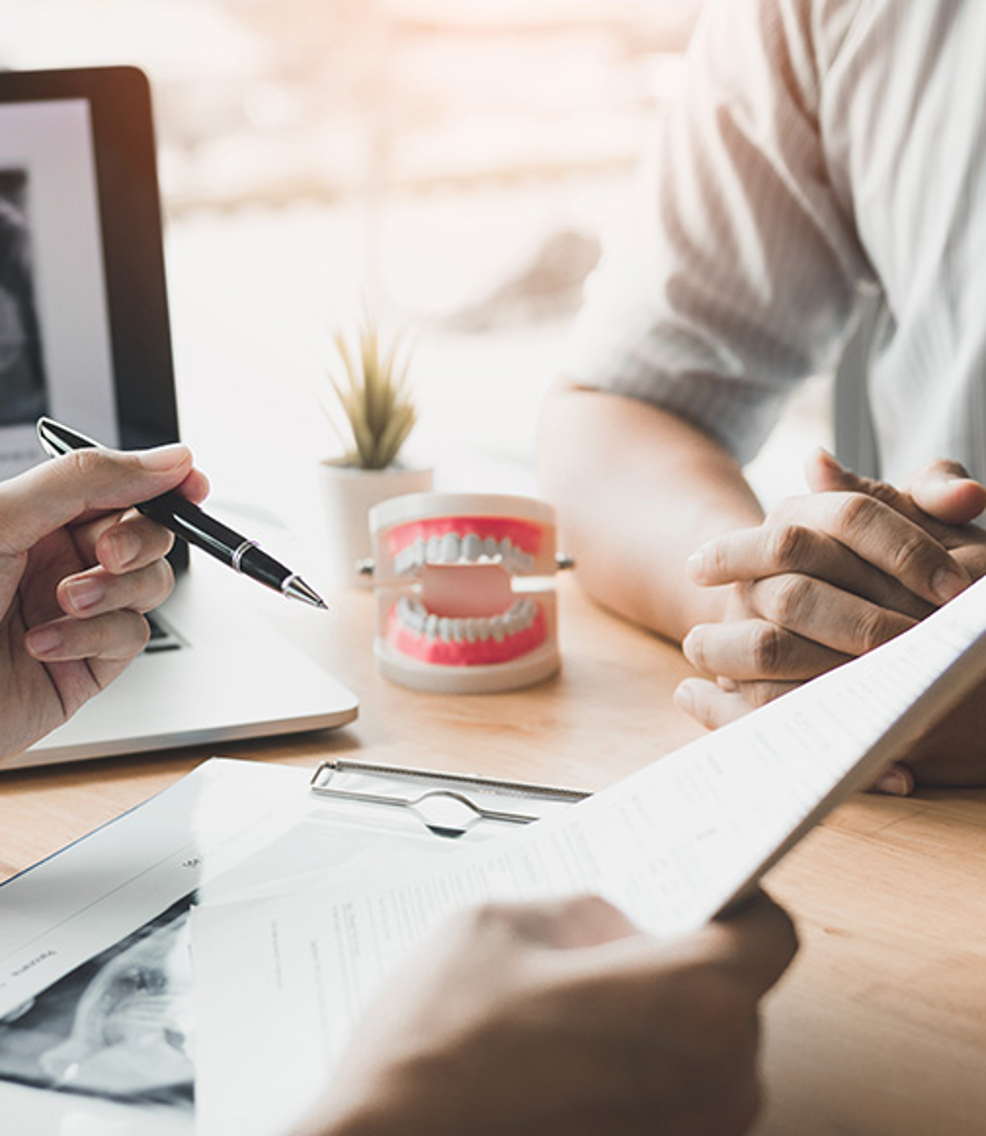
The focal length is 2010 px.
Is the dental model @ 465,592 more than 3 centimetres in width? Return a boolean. true
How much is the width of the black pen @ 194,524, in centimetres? Maybe 1.2 centimetres.
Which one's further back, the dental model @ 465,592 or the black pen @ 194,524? Farther: the dental model
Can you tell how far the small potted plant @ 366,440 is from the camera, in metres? Its depth is about 0.981 metres.
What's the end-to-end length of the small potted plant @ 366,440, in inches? I make the small potted plant @ 366,440 about 5.0 inches.
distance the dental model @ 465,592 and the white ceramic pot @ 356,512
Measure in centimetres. Just about 13.2 centimetres.
